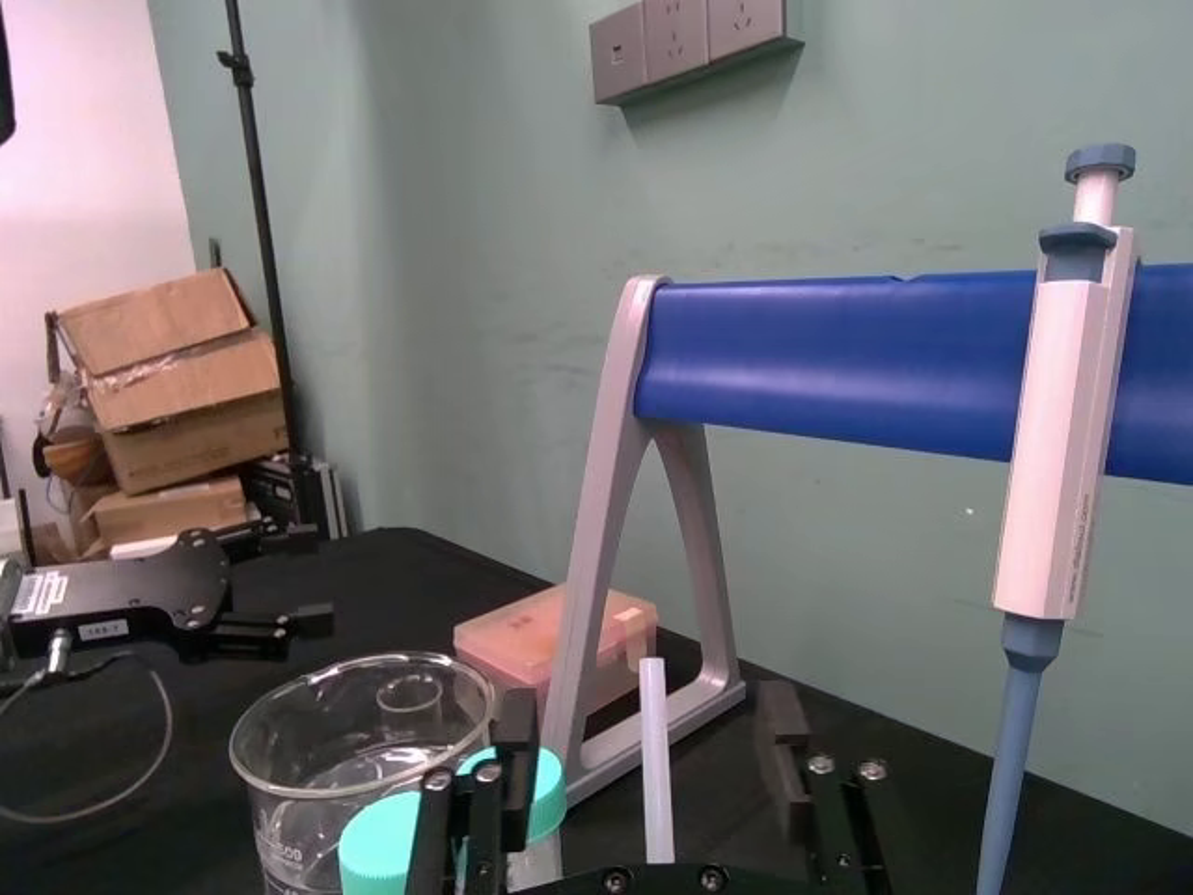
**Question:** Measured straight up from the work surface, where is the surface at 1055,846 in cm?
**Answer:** Around 0.0 cm

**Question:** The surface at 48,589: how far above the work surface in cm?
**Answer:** Around 13.7 cm

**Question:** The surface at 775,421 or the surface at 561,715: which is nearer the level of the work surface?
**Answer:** The surface at 561,715

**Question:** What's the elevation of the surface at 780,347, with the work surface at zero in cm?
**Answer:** Around 24.1 cm

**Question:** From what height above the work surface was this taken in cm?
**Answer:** Around 27.0 cm

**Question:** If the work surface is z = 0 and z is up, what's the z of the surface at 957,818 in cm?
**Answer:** Around 0.0 cm

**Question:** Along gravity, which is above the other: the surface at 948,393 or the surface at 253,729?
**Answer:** The surface at 948,393

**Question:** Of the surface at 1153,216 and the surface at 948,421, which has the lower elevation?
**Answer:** The surface at 948,421

